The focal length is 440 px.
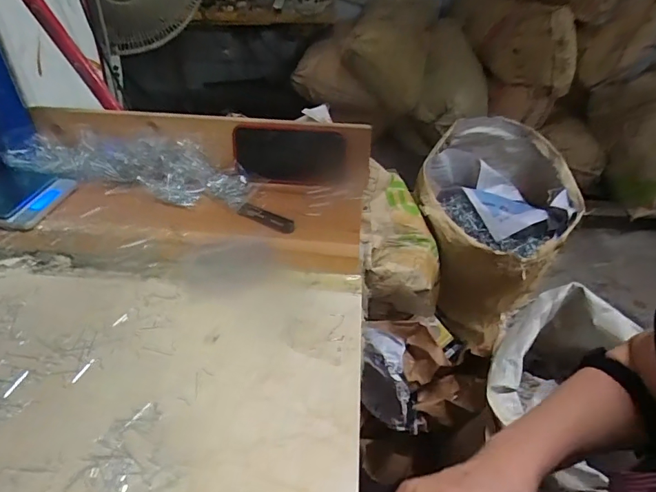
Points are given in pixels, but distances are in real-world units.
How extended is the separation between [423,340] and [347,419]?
0.42m

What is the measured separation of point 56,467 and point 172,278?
20.7cm

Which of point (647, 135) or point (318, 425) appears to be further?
point (647, 135)

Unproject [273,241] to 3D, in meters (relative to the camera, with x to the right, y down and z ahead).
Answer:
(-0.067, -0.005, 0.535)

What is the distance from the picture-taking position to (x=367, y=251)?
0.74 m

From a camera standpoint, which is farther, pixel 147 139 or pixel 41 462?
pixel 147 139

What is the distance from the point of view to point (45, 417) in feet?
1.17

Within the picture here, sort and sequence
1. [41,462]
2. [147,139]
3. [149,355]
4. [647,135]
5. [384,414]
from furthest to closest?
1. [647,135]
2. [384,414]
3. [147,139]
4. [149,355]
5. [41,462]

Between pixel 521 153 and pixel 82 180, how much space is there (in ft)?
2.73

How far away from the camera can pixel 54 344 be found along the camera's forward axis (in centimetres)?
41.2

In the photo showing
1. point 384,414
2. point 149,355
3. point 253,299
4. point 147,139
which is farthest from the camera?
point 384,414

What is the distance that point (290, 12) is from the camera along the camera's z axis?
1676mm

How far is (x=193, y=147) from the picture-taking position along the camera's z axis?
618mm

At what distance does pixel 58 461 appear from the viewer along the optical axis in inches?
13.00

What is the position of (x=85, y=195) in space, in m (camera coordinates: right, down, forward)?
(-0.332, -0.069, 0.599)

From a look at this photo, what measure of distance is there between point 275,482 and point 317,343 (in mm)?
131

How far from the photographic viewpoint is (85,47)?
0.74 metres

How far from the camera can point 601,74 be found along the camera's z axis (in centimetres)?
159.0

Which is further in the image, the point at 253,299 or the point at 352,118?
the point at 352,118

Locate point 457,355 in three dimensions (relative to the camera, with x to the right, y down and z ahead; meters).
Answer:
(0.231, 0.196, 0.784)

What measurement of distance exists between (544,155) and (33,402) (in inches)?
36.83

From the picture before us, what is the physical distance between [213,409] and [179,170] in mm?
363

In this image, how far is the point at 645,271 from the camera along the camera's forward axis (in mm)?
1594
